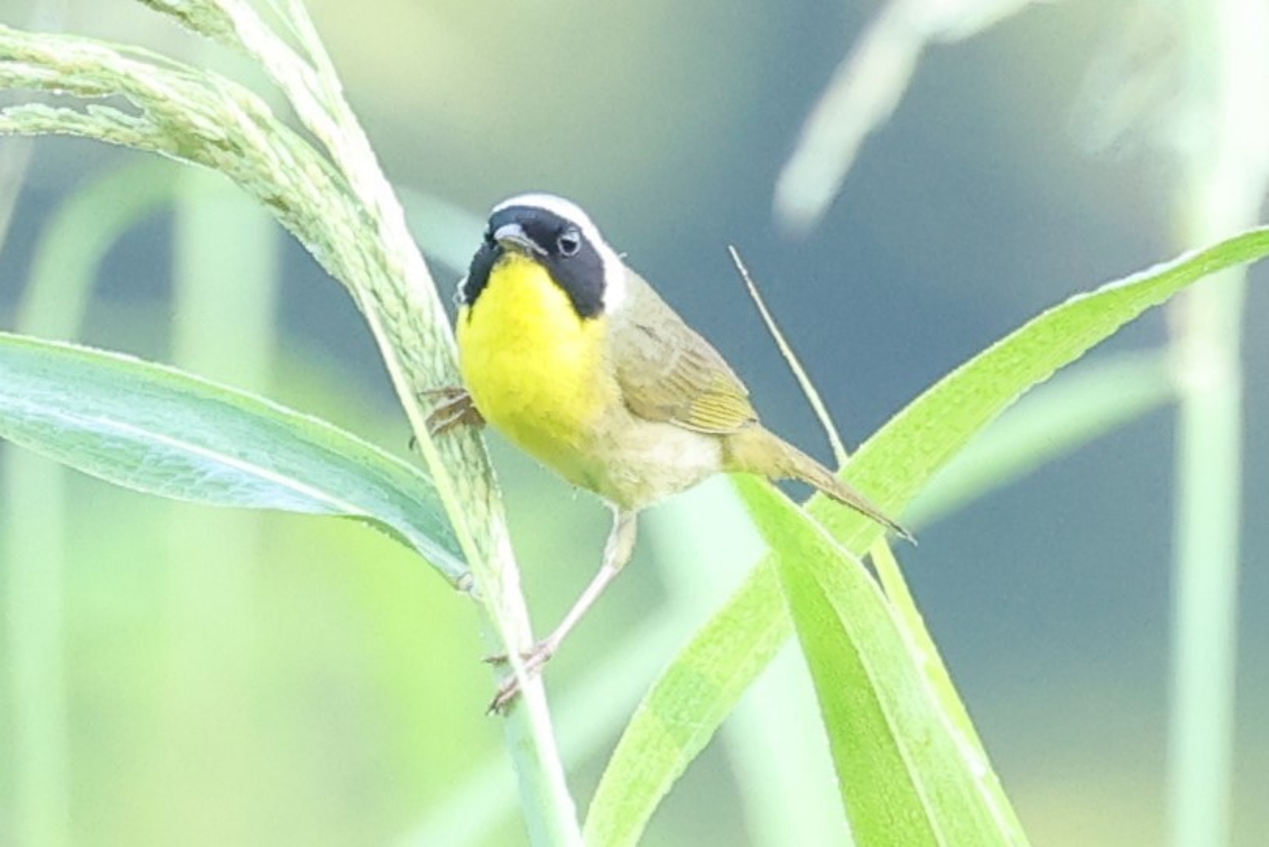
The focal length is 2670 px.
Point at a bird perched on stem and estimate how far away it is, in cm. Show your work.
Position in the image: (603, 382)
Edge pixels: (481, 246), (906, 536)
Size in the image = sqrt((906 - 481)**2 + (536 - 246)**2) = 515 px
Real size ~ 10.3 cm
Depth = focal length * real size / size in the image = 2670 * 10.3 / 515 = 53.4 cm
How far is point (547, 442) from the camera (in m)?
0.521
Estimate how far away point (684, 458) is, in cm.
54.9
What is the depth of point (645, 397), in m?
0.550
